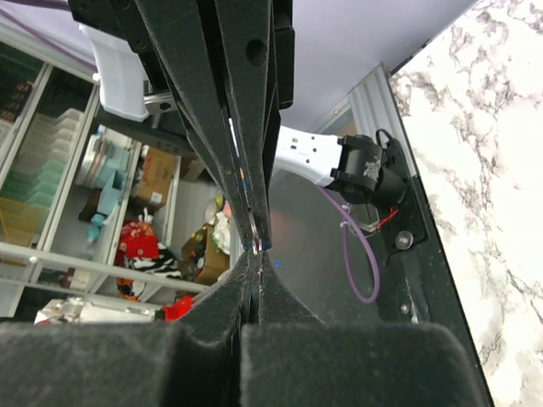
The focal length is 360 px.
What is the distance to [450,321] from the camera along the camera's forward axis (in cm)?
45.8

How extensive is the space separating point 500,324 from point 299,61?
56.6 cm

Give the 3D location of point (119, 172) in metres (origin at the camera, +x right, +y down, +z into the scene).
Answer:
(-0.938, -0.193, 2.229)

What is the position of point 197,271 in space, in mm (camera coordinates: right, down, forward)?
(-467, 427, 2259)

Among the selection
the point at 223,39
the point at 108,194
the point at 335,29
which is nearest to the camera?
the point at 223,39

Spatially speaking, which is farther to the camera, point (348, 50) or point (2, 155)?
point (2, 155)

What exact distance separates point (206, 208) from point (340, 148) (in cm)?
228.8

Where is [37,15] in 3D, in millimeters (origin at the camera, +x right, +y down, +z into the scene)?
(-395, -318, 607)

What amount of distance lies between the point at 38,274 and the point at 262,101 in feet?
7.427

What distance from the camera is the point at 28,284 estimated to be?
201.8 centimetres

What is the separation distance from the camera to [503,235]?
0.436 m

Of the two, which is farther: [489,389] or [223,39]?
[489,389]

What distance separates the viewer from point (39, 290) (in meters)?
2.119

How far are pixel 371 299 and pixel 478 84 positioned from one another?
0.358 m

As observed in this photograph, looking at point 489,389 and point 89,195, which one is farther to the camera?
point 89,195

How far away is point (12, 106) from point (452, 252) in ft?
8.275

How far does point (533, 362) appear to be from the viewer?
1.222 feet

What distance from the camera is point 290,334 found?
3.4cm

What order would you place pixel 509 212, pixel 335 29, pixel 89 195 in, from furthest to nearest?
pixel 89 195
pixel 335 29
pixel 509 212

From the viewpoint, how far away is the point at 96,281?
6.883ft

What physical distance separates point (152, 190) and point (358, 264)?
1.956m

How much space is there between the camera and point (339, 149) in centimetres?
50.4

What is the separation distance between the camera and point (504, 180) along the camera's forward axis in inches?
17.88
